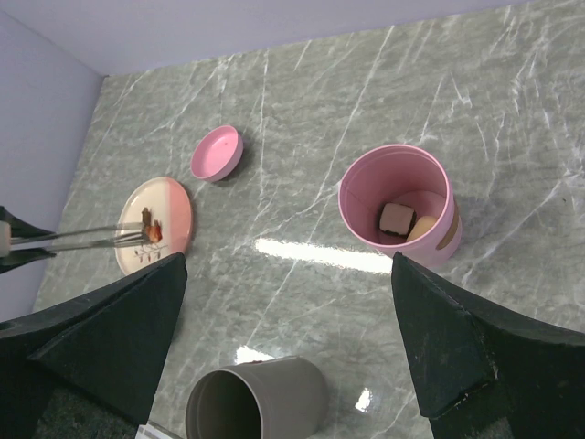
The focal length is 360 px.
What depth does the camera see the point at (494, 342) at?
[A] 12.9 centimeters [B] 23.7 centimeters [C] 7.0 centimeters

C

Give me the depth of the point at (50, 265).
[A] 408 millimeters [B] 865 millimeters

B

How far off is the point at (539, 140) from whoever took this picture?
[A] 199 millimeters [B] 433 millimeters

B

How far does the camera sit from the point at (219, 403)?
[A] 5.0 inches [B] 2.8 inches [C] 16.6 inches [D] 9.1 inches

C

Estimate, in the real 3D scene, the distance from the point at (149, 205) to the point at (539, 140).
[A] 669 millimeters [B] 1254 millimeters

A

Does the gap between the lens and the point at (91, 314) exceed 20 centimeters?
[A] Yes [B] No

B

